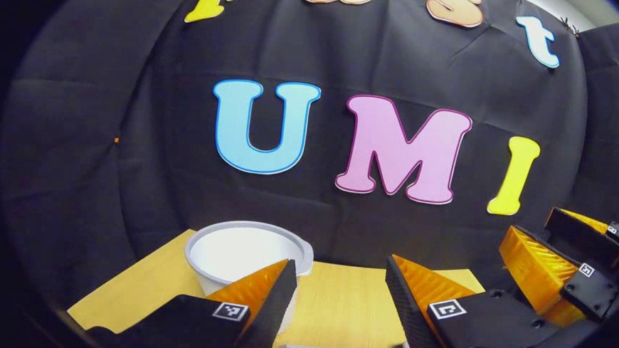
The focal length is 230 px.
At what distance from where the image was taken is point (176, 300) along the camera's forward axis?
7.0cm

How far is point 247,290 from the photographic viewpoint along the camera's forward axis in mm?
94

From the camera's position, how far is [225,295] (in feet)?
0.29

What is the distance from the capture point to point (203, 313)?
6.4 cm

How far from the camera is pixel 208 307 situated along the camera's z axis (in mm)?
69

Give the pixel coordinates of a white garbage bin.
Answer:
[241, 252]

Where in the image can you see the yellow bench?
(337,314)

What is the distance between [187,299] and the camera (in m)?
0.07

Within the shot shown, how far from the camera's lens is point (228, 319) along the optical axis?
6.2 centimetres
